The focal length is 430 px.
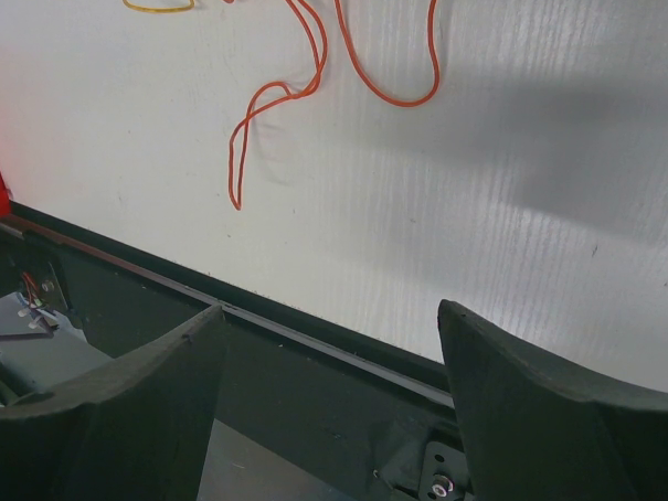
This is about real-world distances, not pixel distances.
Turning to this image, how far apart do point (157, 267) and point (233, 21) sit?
21.6cm

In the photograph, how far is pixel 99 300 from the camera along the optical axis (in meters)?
0.433

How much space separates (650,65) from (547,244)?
73 mm

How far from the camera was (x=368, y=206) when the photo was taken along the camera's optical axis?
0.224 metres

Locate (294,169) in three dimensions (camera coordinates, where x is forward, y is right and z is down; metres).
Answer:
(0.239, -0.022, -0.045)

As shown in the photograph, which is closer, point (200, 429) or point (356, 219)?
point (200, 429)

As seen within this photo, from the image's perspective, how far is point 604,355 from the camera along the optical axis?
0.191 meters

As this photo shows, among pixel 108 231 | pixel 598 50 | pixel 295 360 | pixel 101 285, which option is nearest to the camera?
pixel 598 50

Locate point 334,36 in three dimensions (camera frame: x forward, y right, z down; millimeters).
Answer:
(196, 0, -96)

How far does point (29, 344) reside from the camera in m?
0.630

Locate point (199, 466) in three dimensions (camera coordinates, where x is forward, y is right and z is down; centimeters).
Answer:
(11.6, -3.7, 5.9)

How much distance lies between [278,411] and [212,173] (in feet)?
0.635

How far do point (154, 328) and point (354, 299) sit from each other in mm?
232

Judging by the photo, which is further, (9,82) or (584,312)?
(9,82)

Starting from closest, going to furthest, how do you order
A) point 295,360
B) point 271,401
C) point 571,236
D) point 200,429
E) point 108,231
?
point 200,429, point 571,236, point 295,360, point 271,401, point 108,231

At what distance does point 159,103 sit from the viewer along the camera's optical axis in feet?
0.896

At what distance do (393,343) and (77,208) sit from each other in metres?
0.311

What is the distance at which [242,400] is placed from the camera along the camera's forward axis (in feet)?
1.203

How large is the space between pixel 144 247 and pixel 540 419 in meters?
0.342

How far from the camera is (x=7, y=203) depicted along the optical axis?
17.88 inches

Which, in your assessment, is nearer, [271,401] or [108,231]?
[271,401]

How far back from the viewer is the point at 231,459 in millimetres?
432

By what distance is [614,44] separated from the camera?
14.5 centimetres
